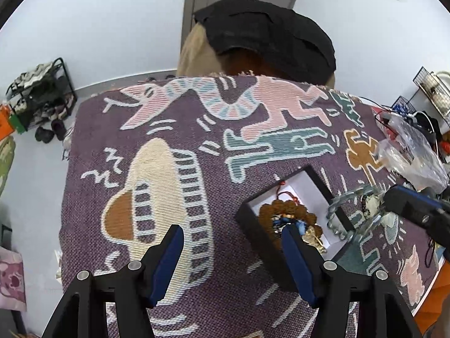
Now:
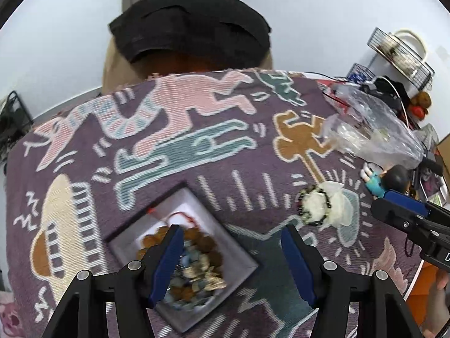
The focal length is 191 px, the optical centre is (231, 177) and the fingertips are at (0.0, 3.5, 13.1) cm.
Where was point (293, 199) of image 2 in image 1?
[359, 198]
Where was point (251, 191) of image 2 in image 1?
[333, 186]
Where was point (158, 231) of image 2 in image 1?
[273, 203]
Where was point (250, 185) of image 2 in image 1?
[332, 182]
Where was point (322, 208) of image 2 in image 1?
[376, 209]
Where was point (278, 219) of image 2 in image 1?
[350, 211]
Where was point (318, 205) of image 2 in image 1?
[375, 206]
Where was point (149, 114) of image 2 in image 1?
[250, 105]
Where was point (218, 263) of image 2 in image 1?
[319, 234]
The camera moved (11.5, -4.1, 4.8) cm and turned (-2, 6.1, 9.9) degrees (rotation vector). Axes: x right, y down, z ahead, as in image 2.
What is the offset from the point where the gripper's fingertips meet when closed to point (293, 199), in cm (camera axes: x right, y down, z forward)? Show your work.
Same point in image 1: (359, 198)
Lens distortion: too large to triangulate
Depth ≈ 26.8 cm
Right of the camera ≈ 9.1 cm
Down from the camera ≈ 3.1 cm
From the fingertips = (right, down, depth) - fingertips = (9.1, 3.1, 26.8) - (0.0, 3.5, 13.1) = (9.1, -0.4, 13.7) cm
Is that point where the fingertips would close? no
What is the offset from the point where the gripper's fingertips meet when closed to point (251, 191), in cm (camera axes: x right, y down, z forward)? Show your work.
Same point in image 1: (333, 186)
Lens distortion: too large to triangulate
Depth ≈ 26.1 cm
Right of the camera = (x - centre x) × depth / focal length = (251 - 231) × 26.1 / 191 = 2.7 cm
Down from the camera = (y - centre y) × depth / focal length = (191 - 177) × 26.1 / 191 = 1.9 cm
From the fingertips = (right, down, depth) - fingertips = (2.7, 1.9, 26.1) - (0.0, 3.5, 13.1) = (2.7, -1.6, 13.0) cm
Is that point where the fingertips would close? no
